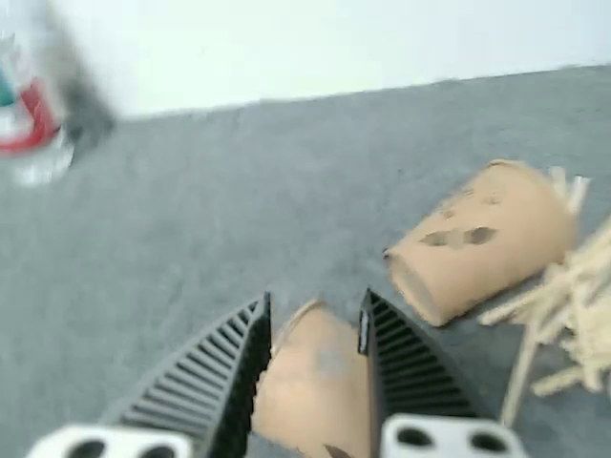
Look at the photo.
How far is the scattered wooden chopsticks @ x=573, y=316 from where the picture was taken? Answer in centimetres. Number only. 22.7
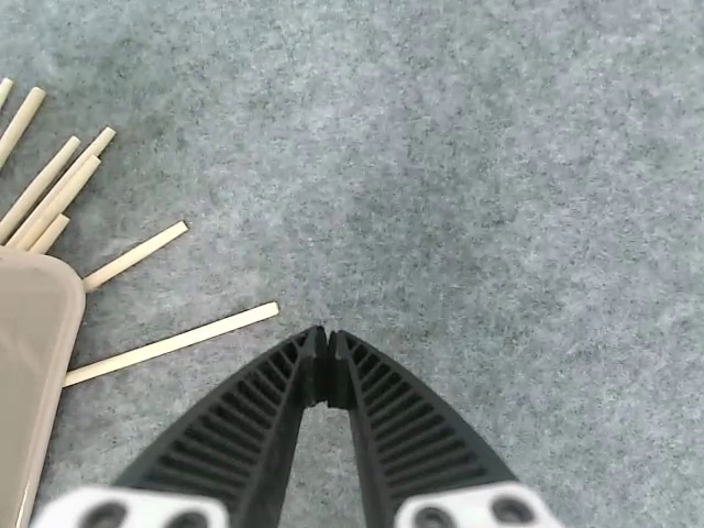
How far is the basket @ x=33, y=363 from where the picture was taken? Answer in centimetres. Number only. 19.9
